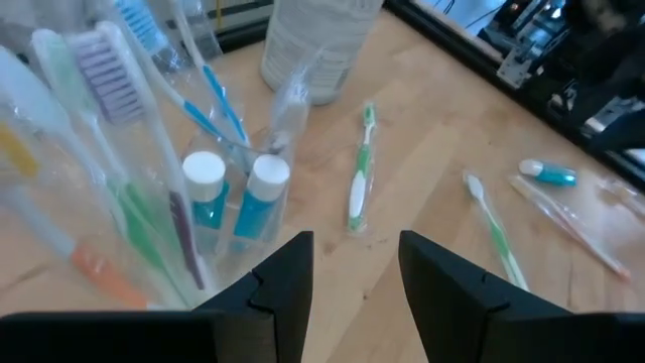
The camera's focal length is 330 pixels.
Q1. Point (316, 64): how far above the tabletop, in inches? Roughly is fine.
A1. ~2 in.

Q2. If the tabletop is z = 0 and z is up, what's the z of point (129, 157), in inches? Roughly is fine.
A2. ~5 in.

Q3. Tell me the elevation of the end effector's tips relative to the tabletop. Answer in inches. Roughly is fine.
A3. ~6 in.

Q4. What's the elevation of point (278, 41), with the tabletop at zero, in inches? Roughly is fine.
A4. ~2 in.

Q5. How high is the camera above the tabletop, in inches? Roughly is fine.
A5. ~10 in.

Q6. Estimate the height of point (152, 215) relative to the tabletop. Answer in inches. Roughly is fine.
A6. ~4 in.

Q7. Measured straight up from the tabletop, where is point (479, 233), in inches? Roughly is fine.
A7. ~0 in.

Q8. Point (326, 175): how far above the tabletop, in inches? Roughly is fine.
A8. ~0 in.

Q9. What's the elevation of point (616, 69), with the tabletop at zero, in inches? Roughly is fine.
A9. ~7 in.

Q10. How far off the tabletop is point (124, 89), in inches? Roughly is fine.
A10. ~7 in.

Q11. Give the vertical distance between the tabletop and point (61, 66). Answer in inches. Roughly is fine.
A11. ~6 in.

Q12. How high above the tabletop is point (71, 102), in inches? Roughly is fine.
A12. ~6 in.

